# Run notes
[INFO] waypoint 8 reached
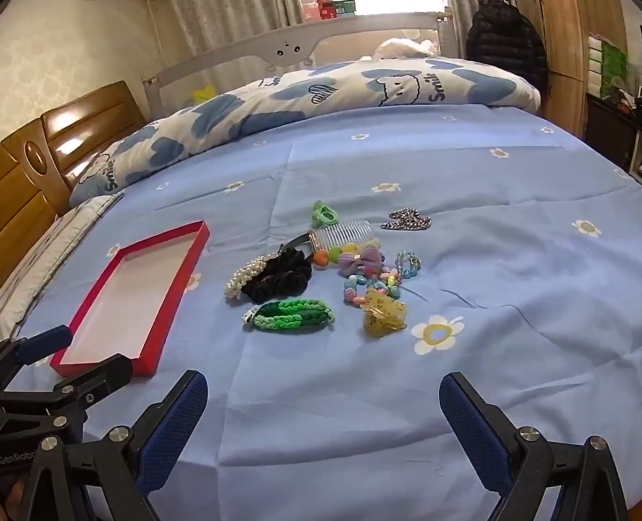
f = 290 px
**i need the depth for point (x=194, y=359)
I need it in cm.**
About 26.0 centimetres.

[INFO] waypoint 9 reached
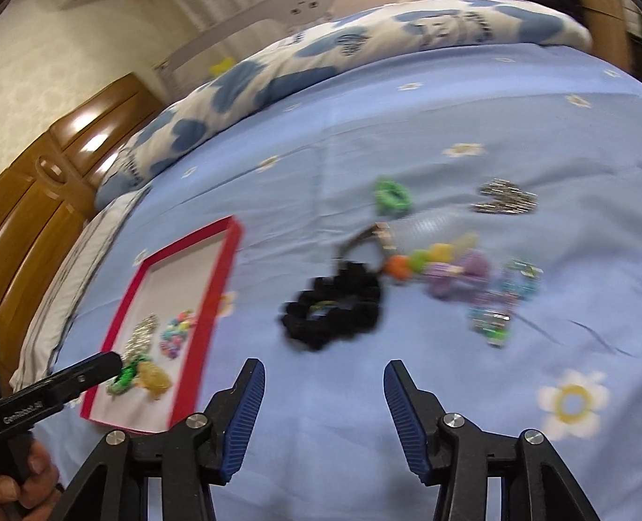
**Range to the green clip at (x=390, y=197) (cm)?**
About 28.3 centimetres.

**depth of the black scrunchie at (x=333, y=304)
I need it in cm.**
About 22.7 centimetres.

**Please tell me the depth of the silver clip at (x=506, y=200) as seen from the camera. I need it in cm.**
About 23.6 centimetres.

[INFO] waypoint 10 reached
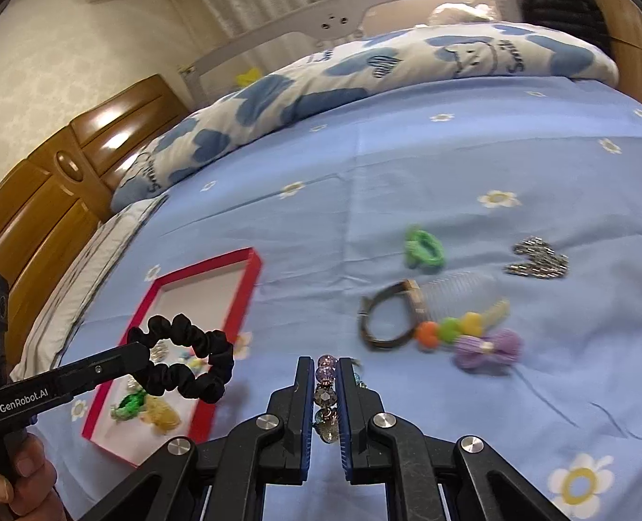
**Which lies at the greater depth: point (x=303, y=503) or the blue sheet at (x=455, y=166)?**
The blue sheet at (x=455, y=166).

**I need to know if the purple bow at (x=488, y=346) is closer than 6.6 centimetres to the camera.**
No.

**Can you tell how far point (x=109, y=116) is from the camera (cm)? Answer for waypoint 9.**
About 109.2 centimetres.

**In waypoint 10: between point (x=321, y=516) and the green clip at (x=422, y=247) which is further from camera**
The green clip at (x=422, y=247).

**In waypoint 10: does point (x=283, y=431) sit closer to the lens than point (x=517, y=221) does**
Yes.

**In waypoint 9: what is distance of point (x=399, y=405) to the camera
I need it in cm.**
About 9.3 centimetres.

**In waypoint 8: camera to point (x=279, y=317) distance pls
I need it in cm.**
About 27.0 centimetres.

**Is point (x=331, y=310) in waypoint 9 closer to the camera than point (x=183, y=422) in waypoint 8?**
No.

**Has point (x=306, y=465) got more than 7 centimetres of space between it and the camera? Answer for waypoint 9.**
Yes.

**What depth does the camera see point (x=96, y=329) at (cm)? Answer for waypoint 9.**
About 41.7 centimetres.

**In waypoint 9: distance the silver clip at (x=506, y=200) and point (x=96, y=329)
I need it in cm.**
About 65.9 centimetres.

